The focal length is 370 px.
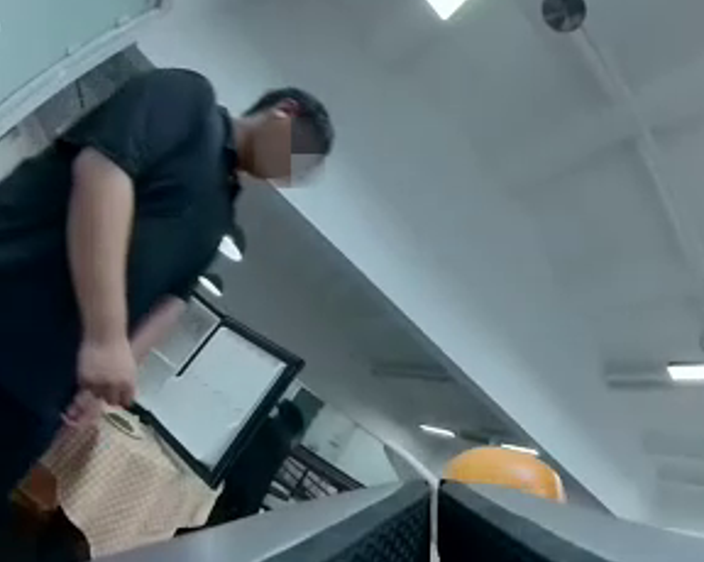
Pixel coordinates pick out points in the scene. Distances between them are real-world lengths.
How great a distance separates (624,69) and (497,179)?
1.429 meters

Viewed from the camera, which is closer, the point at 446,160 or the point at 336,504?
the point at 336,504

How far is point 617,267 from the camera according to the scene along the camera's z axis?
9.159 feet

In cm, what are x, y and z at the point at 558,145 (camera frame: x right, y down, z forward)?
(157.6, -109.9, 250.9)

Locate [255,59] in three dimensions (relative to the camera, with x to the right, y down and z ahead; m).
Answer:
(-0.746, -1.598, 2.514)

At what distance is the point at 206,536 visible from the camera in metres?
0.074

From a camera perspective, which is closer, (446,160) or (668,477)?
(446,160)

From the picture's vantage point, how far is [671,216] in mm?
2174

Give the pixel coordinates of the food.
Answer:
(504, 465)

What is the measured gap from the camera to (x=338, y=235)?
8.467 ft

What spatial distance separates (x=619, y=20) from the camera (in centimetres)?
167.7

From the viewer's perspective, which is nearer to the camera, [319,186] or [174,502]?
[174,502]

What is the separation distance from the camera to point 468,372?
2.865 meters

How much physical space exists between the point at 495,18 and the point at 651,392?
13.459 feet

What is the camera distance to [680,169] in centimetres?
196.3

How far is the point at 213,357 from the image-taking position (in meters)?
1.275

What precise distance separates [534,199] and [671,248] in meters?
1.266

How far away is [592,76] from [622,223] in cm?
124.2
